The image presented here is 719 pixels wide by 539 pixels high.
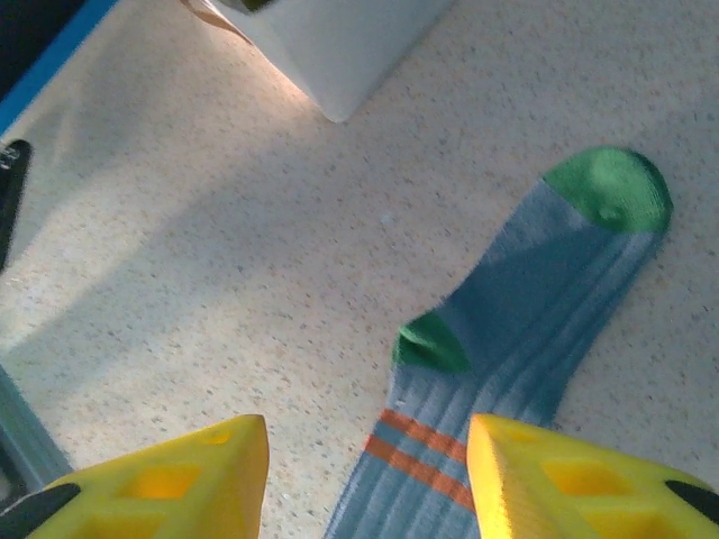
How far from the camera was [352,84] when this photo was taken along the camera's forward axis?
1.094ft

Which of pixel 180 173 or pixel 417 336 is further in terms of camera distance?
pixel 180 173

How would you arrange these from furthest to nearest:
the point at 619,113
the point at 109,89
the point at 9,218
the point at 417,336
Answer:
the point at 109,89 → the point at 9,218 → the point at 619,113 → the point at 417,336

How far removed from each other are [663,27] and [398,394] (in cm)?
30.4

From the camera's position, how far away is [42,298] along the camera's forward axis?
391 mm

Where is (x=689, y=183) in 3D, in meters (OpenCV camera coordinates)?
(0.195, -0.054, 0.259)

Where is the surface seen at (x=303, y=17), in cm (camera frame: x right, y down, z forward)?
(-3.6, -16.0, 27.2)

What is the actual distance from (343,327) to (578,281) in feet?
0.48

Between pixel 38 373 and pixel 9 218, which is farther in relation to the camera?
pixel 9 218

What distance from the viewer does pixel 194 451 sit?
2.89 inches

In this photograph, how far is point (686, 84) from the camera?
279 mm

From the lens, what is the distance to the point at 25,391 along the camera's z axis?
361 mm

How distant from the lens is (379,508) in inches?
9.55

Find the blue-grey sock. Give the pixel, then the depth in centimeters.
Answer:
(539,304), 25.2 centimeters

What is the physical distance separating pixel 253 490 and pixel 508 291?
209 mm

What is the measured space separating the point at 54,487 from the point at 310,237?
10.62 inches

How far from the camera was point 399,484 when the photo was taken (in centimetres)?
24.5

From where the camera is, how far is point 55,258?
40.2cm
